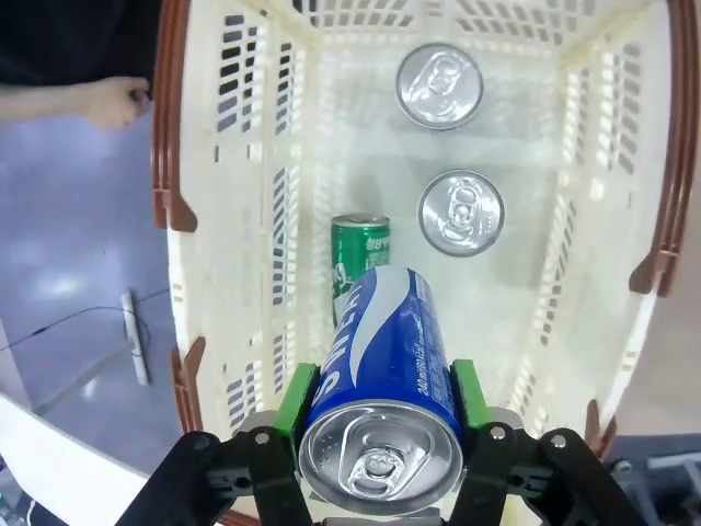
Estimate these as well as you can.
1. Towing the blue can @ (382, 373) and the silver-topped can @ (462, 213) away from the lens together, is the blue can @ (382, 373) the trailing one?
Yes.
2. If you scatter-plot the objects' pixel coordinates on matplotlib's default y-up axes without inverting them, which of the green can @ (359, 254) or the blue can @ (382, 373) is plotted lower?
The green can.
3. In a depth map coloured red for near and blue for far, would the silver-topped can @ (462, 213) be bluer than the blue can @ (382, 373)?
Yes.
4. Taking image rows numbered from the top, is the row of the green can @ (359, 254) minus the row of the blue can @ (382, 373) negative or positive?
Negative.
